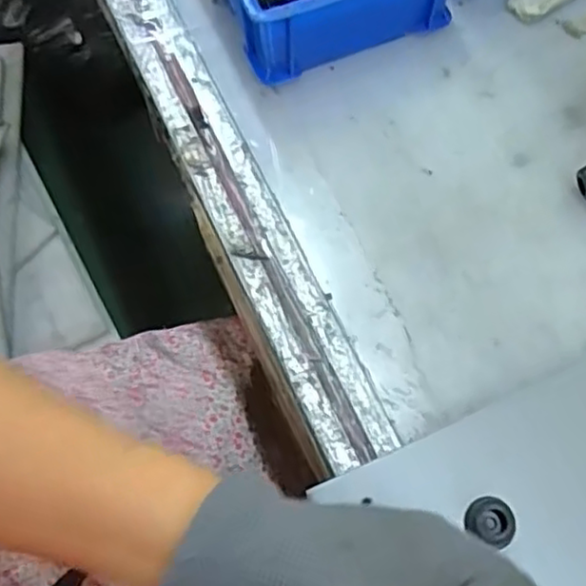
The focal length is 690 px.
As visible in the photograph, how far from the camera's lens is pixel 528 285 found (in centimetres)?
39.3

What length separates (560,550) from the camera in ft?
1.070

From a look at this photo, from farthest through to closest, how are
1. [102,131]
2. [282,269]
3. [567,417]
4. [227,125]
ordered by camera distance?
[102,131] → [227,125] → [282,269] → [567,417]

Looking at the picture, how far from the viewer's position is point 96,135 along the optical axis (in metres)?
1.308

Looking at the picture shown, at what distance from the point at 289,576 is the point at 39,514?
0.352ft

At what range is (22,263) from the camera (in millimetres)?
1072

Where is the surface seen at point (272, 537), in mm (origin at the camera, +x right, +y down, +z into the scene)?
(-7, 83, 235)

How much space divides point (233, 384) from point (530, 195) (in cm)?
25.4

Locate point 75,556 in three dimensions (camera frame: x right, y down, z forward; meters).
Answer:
(-0.085, 0.103, 0.278)

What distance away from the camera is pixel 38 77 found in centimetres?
127.0

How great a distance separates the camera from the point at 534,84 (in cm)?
44.7

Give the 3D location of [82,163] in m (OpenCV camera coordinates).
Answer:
(-0.396, -0.246, 1.350)

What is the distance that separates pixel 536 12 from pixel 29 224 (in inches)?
33.42

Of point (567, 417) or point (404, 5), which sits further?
point (404, 5)

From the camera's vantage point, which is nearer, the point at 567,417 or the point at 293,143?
the point at 567,417

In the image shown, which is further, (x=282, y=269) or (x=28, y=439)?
(x=282, y=269)

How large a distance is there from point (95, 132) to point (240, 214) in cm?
97.6

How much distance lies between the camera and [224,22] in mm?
474

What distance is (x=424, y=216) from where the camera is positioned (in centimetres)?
41.2

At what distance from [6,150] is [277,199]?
2.635 feet

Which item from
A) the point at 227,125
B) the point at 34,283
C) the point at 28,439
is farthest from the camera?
the point at 34,283

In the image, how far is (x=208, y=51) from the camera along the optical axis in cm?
46.5

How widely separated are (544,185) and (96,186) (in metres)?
1.118
